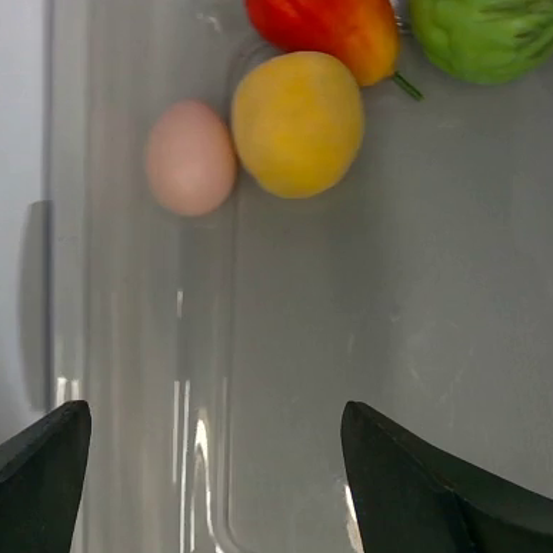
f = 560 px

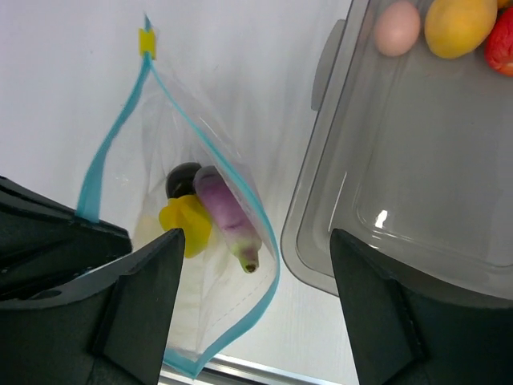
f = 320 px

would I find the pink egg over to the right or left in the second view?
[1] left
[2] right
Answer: 2
